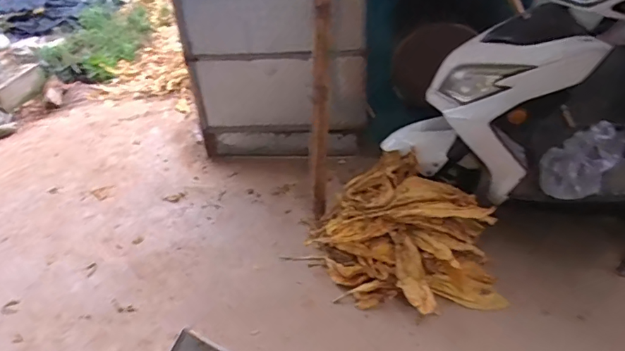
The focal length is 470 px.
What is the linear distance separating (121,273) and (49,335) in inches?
12.51

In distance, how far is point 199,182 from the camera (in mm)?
2564

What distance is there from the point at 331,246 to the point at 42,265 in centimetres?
127.4

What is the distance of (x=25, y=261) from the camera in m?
2.073

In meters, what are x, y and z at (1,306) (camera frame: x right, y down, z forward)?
(-1.231, 0.517, 1.842)

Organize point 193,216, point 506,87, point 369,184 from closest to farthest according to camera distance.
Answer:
point 506,87 < point 369,184 < point 193,216

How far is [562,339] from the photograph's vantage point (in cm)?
157.7

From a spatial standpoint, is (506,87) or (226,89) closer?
(506,87)

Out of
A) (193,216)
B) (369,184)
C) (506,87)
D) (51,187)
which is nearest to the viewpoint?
(506,87)

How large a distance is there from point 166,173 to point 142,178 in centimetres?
13.9

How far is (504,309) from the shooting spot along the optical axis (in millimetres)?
1707

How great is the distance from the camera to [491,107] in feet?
5.388

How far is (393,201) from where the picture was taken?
1755mm

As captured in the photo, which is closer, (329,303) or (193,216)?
(329,303)

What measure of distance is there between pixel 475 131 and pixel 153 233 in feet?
4.818

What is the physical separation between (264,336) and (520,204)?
1.103 m

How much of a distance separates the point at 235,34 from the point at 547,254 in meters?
1.787

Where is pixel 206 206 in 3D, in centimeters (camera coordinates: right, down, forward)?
(-53.9, 15.6, 236.7)

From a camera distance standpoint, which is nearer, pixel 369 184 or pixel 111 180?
pixel 369 184

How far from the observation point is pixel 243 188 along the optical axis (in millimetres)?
2517

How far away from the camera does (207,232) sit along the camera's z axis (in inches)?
85.12

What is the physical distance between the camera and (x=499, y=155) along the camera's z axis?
67.91 inches

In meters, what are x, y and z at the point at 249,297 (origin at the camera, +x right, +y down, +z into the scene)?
(-0.236, 0.457, 1.741)
